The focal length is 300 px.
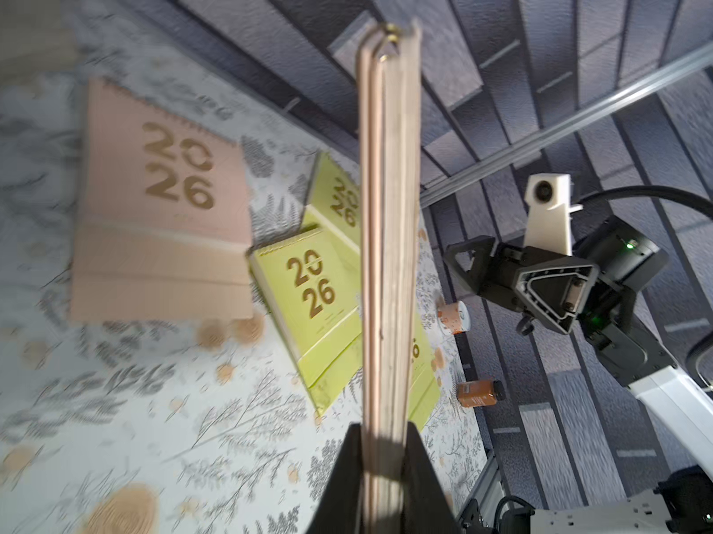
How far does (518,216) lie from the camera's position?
0.822m

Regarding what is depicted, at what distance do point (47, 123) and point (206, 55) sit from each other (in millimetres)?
253

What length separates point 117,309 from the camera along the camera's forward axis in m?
0.263

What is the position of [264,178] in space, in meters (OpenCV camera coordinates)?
(-0.131, -0.120, 0.445)

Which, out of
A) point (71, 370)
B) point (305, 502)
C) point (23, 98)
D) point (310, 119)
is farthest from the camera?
point (310, 119)

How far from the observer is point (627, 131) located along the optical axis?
689 mm

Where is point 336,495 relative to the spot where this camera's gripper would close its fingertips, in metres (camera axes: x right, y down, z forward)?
(-0.012, -0.003, -0.029)

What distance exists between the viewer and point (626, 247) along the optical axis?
0.296m

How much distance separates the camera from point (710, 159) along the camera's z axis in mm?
595

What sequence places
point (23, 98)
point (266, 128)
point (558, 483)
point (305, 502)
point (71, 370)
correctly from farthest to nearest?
point (558, 483)
point (266, 128)
point (305, 502)
point (23, 98)
point (71, 370)

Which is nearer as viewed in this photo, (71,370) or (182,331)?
(71,370)

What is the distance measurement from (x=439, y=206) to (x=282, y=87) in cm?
61.8

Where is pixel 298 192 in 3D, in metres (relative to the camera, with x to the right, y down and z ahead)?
(-0.092, -0.114, 0.497)

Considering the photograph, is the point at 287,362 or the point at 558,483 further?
the point at 558,483

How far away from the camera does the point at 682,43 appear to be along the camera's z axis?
23.28 inches

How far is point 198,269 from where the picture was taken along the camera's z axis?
1.062ft

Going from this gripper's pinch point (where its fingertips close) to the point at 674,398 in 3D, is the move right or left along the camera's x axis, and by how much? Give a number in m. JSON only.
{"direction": "right", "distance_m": 0.335}

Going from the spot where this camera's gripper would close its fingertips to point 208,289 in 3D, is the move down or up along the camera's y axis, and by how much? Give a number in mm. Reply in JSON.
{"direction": "up", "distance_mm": 28}

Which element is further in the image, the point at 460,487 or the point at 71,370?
the point at 460,487

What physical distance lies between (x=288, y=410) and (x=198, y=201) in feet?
0.798

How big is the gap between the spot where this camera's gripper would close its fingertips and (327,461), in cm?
33.7

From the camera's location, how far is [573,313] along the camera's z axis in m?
0.251

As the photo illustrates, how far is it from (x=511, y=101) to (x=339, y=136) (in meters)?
0.409

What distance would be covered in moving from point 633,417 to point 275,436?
2.596 ft

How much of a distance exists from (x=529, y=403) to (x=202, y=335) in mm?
810

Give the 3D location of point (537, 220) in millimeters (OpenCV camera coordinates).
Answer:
(193, -46, 305)

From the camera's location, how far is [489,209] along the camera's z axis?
0.875 metres
